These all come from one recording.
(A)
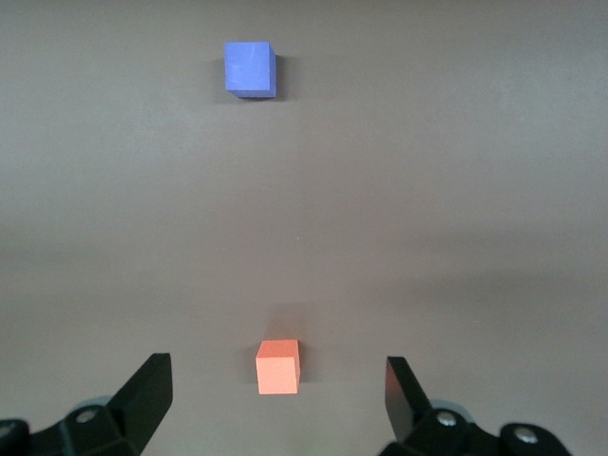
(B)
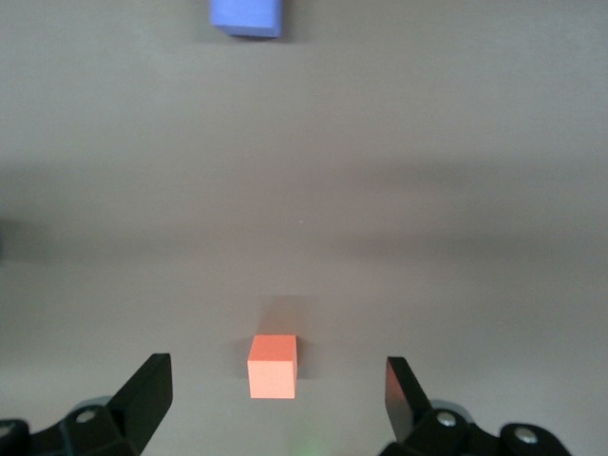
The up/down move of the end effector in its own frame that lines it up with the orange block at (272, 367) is 16.1cm down.
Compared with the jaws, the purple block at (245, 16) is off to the left.
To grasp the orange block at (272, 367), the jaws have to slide left.
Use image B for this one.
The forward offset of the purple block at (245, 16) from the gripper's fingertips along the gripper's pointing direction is 21.7cm.
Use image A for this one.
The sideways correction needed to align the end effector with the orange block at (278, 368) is 2.9cm left.
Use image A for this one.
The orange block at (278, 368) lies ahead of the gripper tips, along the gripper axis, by 38.7cm.
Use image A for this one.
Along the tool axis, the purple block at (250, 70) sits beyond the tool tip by 35.7cm.
